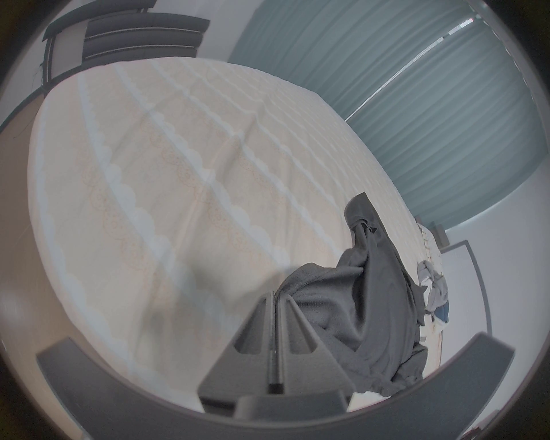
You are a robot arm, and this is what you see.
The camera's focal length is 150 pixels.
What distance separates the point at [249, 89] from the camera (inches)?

Approx. 11 in.

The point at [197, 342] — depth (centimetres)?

Approx. 8 cm.

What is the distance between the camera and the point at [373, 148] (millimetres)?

Approx. 1187 mm.

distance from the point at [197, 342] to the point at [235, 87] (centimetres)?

Approx. 43 cm.

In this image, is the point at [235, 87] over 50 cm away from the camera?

No.

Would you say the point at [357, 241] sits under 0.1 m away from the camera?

No.

